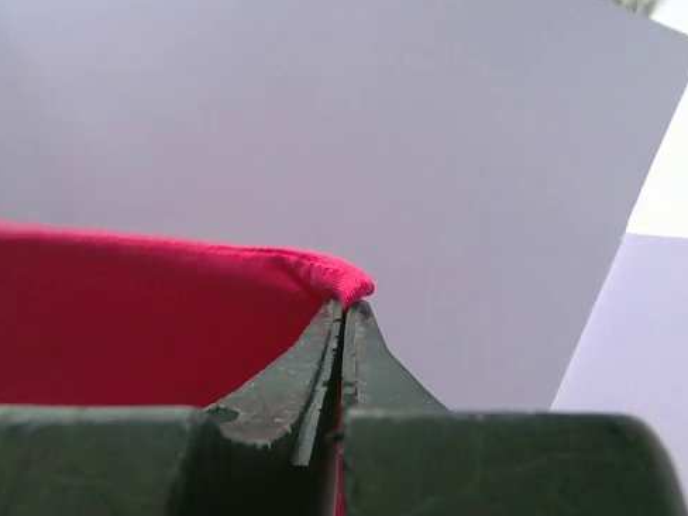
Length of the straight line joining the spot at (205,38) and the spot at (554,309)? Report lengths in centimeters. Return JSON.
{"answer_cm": 70}
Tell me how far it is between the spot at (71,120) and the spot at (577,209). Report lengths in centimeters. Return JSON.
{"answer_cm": 82}
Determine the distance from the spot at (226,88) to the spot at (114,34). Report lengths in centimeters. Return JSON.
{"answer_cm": 20}
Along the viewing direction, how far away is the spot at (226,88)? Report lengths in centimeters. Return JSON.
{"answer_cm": 88}
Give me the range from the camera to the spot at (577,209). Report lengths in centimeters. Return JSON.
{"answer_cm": 86}
